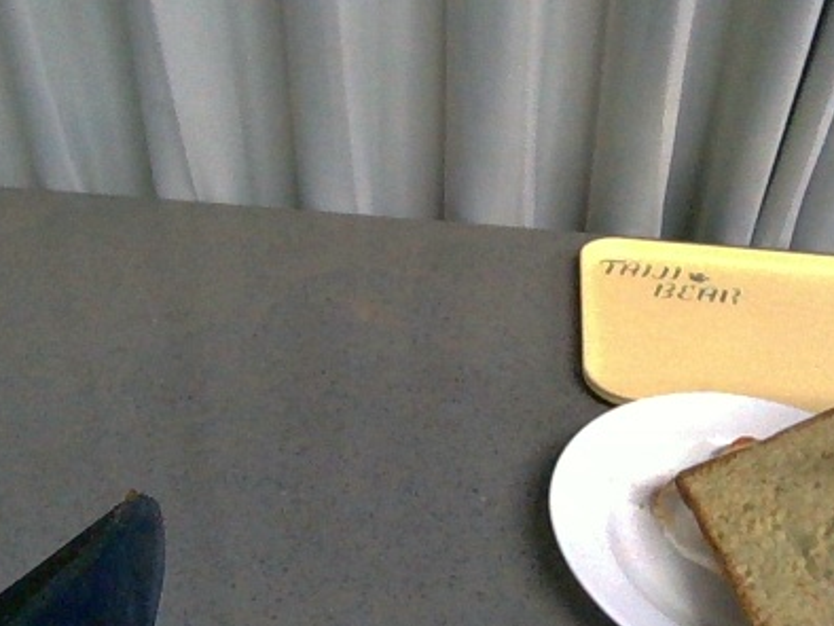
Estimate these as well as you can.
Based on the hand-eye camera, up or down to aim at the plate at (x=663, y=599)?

down

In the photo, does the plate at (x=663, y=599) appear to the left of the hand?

no

